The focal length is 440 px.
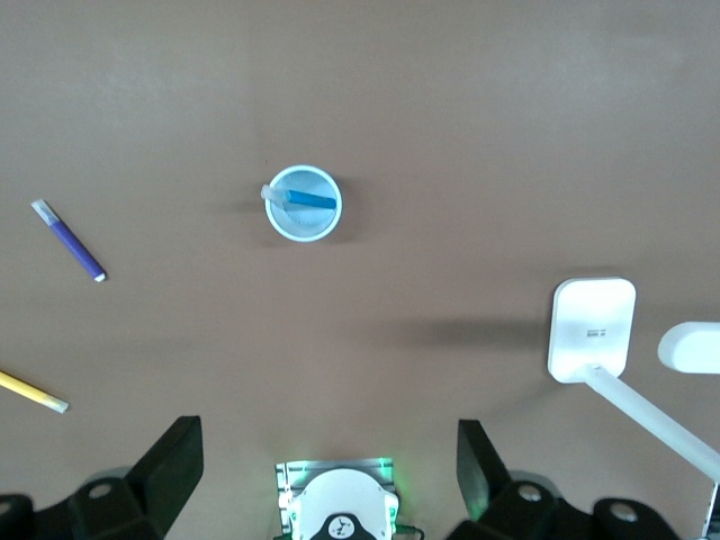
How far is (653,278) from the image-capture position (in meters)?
0.66

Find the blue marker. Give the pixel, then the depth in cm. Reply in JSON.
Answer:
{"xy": [309, 201], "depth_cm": 55.8}

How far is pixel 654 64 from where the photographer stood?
578mm

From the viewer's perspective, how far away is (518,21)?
558mm

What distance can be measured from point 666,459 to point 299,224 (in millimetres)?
746

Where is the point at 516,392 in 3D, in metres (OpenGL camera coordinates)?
(0.250, -0.195, -0.704)

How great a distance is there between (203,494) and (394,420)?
353 mm

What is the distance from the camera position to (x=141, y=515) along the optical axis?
103 mm

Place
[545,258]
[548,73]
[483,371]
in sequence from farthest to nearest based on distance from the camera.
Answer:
[483,371]
[545,258]
[548,73]

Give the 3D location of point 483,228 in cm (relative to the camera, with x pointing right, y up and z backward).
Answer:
(17.4, 6.2, -63.0)

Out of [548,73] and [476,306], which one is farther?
[476,306]

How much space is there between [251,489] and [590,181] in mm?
728

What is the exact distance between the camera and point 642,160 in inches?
24.08

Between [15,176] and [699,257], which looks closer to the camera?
[15,176]

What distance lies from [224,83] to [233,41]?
0.05 m

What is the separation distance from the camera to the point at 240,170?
59.6 centimetres

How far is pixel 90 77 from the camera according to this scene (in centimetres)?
55.7

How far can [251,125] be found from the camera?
581 mm
